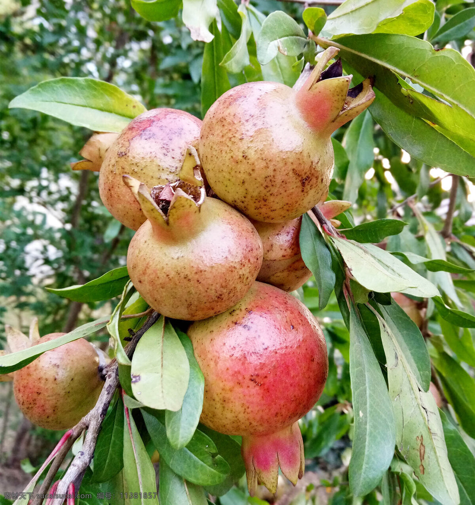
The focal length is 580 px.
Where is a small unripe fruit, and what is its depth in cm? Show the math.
Position in the image: (59, 384)
Edge pixels: (29, 419), (92, 345)
Apparent span = sqrt((92 - 29)^2 + (419 - 345)^2) = 97 px
True span: about 5.8 cm
Depth = focal length * true span / apparent span = 580 * 5.8 / 97 = 34.7 cm
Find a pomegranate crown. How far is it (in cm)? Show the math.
Position in the image: (332, 95)
Edge pixels: (318, 131), (339, 50)
Apparent span = sqrt((339 - 318)^2 + (131 - 50)^2) = 84 px
True span: about 4.1 cm
Depth = focal length * true span / apparent span = 580 * 4.1 / 84 = 28.3 cm
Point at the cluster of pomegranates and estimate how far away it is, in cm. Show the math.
Position in the image: (234, 244)
Edge pixels: (222, 96), (255, 486)
Apparent span = sqrt((255 - 222)^2 + (486 - 96)^2) = 391 px
True span: about 19.7 cm
Depth = focal length * true span / apparent span = 580 * 19.7 / 391 = 29.2 cm
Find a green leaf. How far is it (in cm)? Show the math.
Position in the image: (368, 413)
Edge pixels: (352, 307), (372, 488)
Apparent span = sqrt((372 - 352)^2 + (488 - 307)^2) = 182 px
True span: about 9.0 cm
Depth = focal length * true span / apparent span = 580 * 9.0 / 182 = 28.7 cm
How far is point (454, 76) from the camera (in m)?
0.285
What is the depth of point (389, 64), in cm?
29.5
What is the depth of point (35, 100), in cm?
35.0
